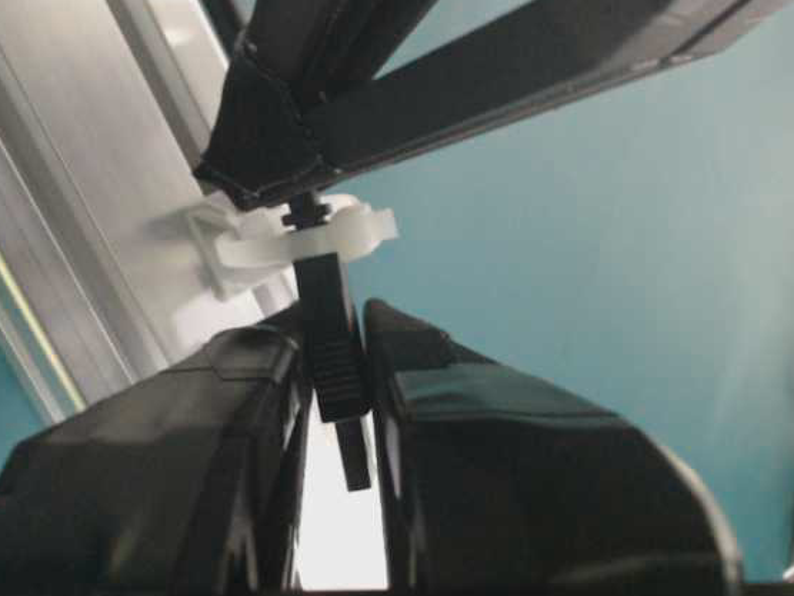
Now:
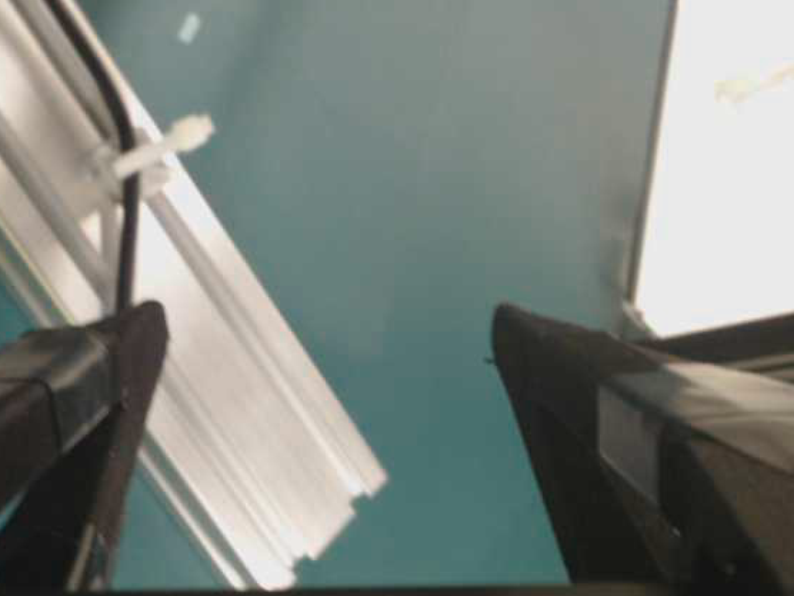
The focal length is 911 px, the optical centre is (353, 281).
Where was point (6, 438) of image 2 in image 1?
on the gripper
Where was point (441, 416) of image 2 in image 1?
hidden
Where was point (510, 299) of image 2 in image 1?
[689, 407]
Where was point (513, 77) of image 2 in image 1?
[724, 104]
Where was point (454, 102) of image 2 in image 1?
[653, 132]
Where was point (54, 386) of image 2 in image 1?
on the gripper
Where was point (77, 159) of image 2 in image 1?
[158, 207]
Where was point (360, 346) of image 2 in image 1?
hidden
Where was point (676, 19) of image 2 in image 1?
out of view
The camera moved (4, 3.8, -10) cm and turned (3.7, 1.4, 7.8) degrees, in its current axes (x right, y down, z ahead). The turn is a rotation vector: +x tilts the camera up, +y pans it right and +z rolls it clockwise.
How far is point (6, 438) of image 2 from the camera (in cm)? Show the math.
In image 1: it moves with the camera, so can't triangulate
Estimated depth ≈ 9.4 cm
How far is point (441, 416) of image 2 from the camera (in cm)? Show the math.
In image 1: hidden, so can't triangulate
Estimated depth ≈ 36.3 cm
